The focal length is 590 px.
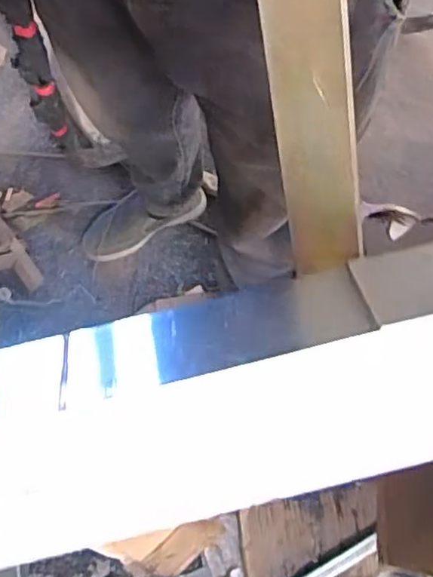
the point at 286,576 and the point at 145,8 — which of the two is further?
the point at 286,576

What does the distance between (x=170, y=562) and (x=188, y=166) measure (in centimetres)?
66.3

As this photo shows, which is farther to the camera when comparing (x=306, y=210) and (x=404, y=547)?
(x=404, y=547)

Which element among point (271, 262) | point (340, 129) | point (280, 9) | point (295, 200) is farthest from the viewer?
point (271, 262)

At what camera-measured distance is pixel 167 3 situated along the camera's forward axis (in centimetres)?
45.6

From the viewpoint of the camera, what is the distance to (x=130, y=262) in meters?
1.262

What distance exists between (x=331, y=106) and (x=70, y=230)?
40.64 inches

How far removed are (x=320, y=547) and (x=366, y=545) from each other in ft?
0.251

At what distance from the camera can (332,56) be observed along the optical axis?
254 mm

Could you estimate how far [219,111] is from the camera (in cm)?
59.9

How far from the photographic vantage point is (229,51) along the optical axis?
20.44 inches

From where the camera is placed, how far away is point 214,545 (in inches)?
42.23

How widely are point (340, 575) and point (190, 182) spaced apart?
709 mm

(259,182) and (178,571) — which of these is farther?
(178,571)

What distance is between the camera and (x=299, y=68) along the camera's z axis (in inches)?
10.40

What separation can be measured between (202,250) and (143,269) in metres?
0.131

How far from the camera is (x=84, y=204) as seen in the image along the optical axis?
1.274 metres

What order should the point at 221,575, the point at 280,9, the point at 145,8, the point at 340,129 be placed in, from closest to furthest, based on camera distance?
1. the point at 280,9
2. the point at 340,129
3. the point at 145,8
4. the point at 221,575

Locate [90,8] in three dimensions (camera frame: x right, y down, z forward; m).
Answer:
(-0.122, -0.272, 0.537)

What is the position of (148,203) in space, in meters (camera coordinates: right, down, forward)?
(-0.135, -0.171, 1.155)

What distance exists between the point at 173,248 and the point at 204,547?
55.5 centimetres

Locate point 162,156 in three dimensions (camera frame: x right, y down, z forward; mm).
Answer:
(-91, -225, 976)

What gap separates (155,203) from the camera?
115.2cm
